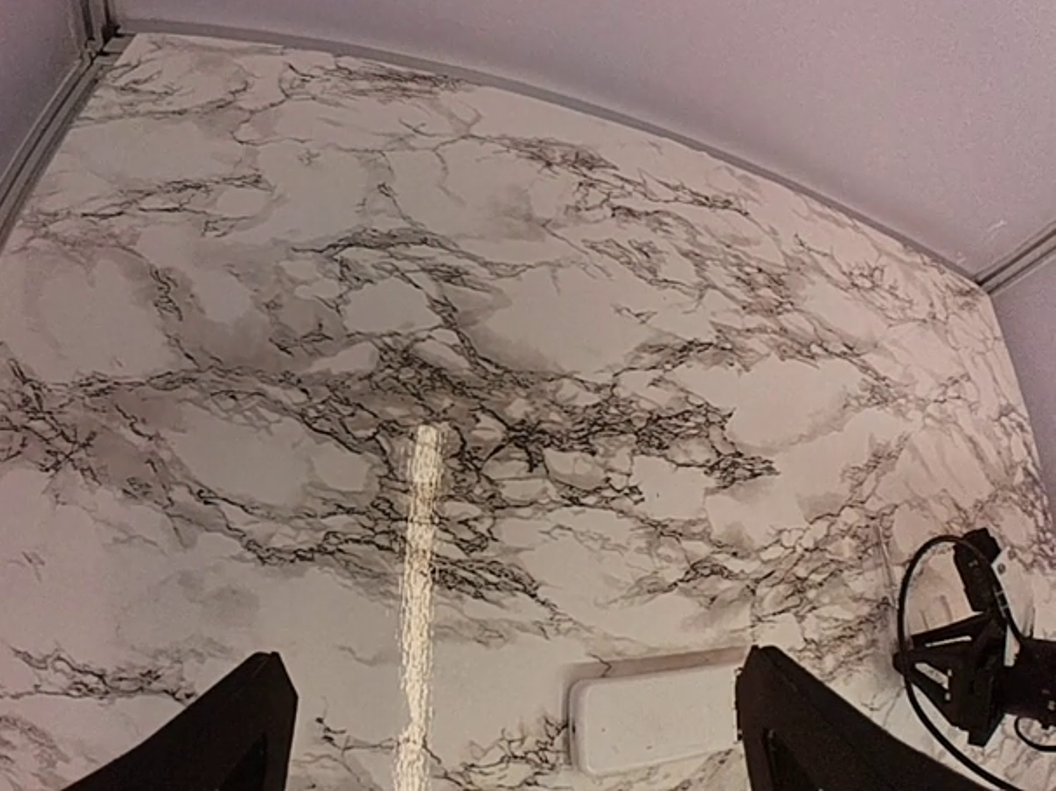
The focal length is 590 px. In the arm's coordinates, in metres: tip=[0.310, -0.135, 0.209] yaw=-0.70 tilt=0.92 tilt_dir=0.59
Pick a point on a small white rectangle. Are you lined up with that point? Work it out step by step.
Small white rectangle: pixel (663, 716)
Going straight down, the gripper lands at: (378, 662)
Offset right in the picture ~ 0.151 m
Offset up in the picture ~ -0.035 m
Picture right, in the arm's axes = (cos(yaw), sin(yaw)) = (cos(-0.70), sin(-0.70)) = (0.765, -0.644)
Picture up, in the arm's axes = (-sin(yaw), cos(yaw)) = (0.644, 0.765)
Move = offset right * picture right + offset up * picture up = 0.151 * (0.765, -0.644) + (-0.035) * (0.644, 0.765) = (0.093, -0.124) m
Target = tip + move = (0.310, -0.135) + (0.093, -0.124) = (0.403, -0.259) m
Distance to move = sqrt(0.093**2 + (-0.124)**2) = 0.155 m
Lined up (within 0.02 m)? 0.155 >= 0.02, so no
